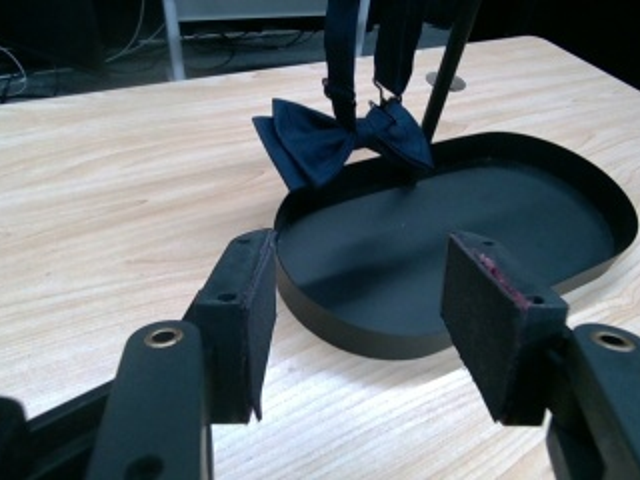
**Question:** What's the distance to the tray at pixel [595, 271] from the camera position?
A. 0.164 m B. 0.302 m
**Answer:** B

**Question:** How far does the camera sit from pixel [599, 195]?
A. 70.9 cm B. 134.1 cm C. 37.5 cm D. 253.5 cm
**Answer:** C

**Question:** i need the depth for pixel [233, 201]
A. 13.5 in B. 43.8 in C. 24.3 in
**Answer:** A

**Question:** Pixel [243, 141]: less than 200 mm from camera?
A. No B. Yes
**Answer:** A

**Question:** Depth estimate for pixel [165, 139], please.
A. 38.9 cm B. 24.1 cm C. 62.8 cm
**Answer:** A

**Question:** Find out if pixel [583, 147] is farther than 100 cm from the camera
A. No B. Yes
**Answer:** A

